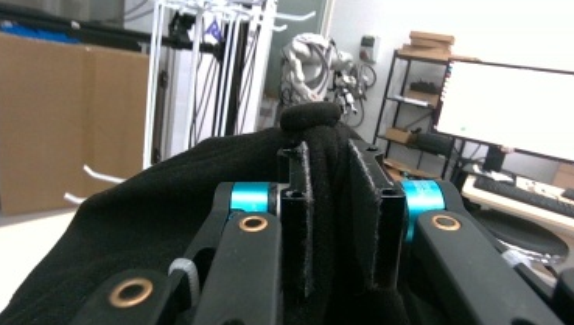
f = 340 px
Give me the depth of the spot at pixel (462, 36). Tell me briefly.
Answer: The estimated depth of the spot at pixel (462, 36) from the camera is 2.731 metres.
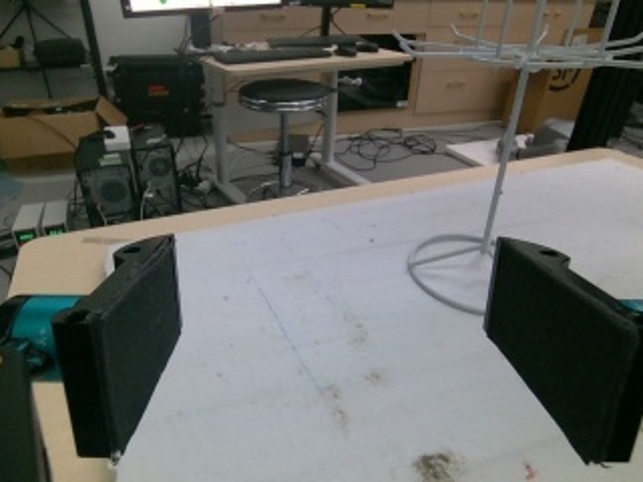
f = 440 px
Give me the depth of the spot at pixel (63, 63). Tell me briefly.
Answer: The estimated depth of the spot at pixel (63, 63) from the camera is 2.418 metres.
